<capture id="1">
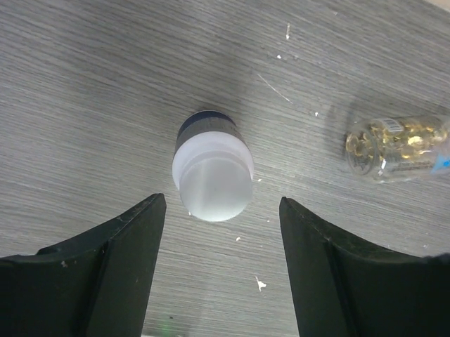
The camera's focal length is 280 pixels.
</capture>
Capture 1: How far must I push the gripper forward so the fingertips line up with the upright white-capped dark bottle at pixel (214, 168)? 7 mm
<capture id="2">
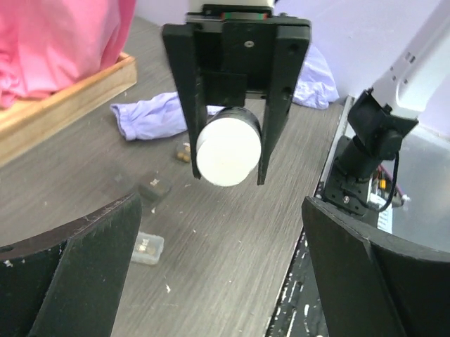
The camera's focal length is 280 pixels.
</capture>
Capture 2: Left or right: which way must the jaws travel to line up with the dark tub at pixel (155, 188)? Left
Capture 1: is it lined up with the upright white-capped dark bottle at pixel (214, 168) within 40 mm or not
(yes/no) Yes
